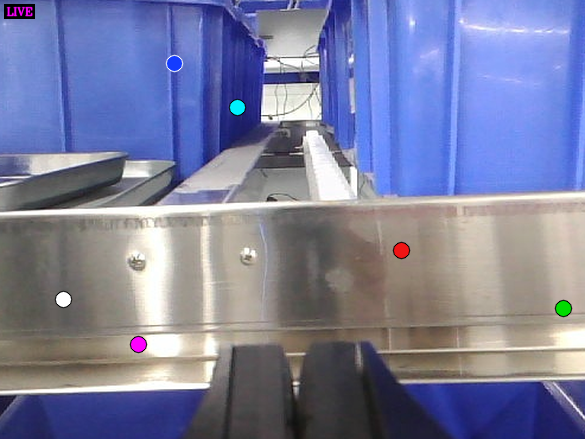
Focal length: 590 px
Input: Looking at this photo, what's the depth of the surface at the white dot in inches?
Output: About 11.5 inches
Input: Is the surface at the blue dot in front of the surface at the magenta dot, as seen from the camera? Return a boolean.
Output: False
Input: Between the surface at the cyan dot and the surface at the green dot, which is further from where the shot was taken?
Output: The surface at the cyan dot
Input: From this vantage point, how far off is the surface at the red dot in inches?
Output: About 11.2 inches
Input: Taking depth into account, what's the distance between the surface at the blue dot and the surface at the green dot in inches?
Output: About 15.4 inches
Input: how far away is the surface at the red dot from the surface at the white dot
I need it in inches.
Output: About 6.6 inches
